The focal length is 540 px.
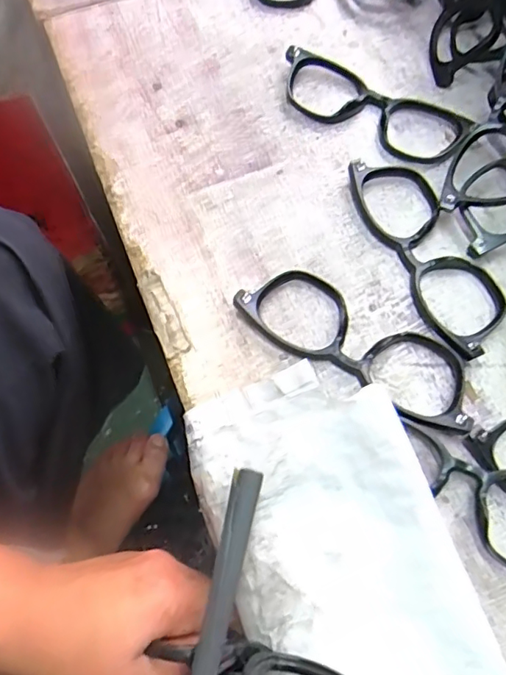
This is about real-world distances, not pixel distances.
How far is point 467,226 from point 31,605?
0.318 meters

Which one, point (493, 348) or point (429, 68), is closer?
point (493, 348)

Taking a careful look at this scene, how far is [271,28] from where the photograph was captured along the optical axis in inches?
15.74

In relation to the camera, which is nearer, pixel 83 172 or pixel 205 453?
pixel 205 453

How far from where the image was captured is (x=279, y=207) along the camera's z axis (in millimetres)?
343

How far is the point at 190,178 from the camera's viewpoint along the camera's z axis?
349 mm

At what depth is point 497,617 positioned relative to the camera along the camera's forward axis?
25.7 centimetres

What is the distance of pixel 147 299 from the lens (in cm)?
31.6

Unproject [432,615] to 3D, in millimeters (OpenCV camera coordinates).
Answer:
(82, 127, 247)

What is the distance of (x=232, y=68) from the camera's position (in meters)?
0.386

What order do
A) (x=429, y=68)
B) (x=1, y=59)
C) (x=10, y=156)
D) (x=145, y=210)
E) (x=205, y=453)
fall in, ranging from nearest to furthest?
(x=205, y=453)
(x=145, y=210)
(x=429, y=68)
(x=1, y=59)
(x=10, y=156)

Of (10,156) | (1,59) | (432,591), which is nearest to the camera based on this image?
(432,591)

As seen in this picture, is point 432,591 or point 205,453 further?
point 205,453

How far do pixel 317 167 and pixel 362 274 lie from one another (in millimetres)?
83

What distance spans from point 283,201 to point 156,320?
0.371 feet

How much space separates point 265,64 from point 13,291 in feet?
0.780

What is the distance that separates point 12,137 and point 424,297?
22.62 inches

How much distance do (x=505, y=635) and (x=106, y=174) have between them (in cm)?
34.1

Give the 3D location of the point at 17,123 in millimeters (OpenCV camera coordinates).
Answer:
(-283, -257, 648)

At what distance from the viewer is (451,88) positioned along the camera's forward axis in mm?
379

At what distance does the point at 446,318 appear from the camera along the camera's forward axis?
1.030 feet

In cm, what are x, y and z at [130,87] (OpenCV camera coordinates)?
(-8.5, -17.5, 37.6)

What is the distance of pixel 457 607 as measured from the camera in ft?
0.812
